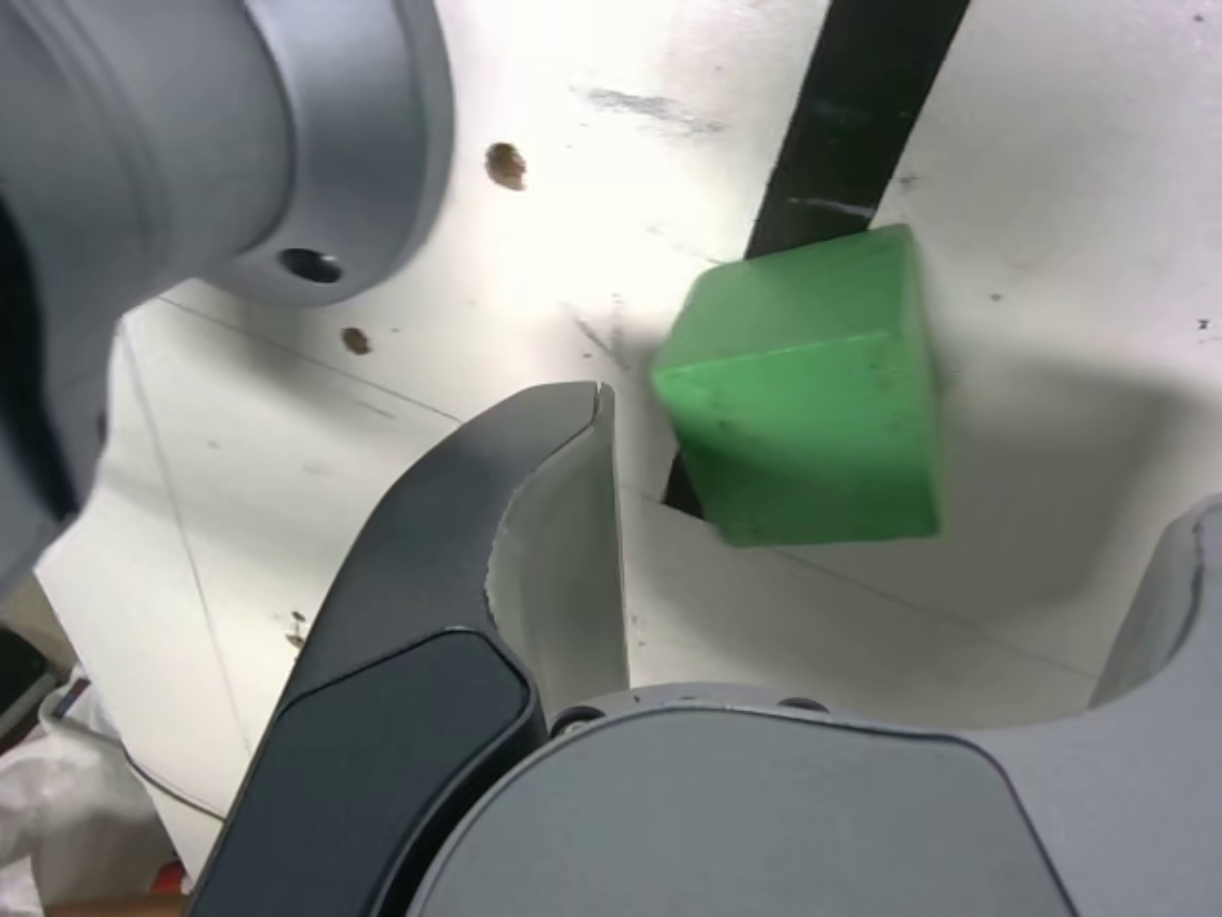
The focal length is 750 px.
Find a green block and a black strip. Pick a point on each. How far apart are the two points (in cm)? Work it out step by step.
Green block: pixel (806, 390), depth ≈ 11.4 cm
Black strip: pixel (856, 117), depth ≈ 12.6 cm
Offset in the image plane ≈ 4.9 cm
Depth offset = 12.6 - 11.4 = 1.2 cm
Straight-line distance = √(offset in the image plane² + depth offset²) = √(4.9² + 1.2²) = 5.0 cm
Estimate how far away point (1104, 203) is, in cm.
12.1
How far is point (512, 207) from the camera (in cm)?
15.8
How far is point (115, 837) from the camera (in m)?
0.773
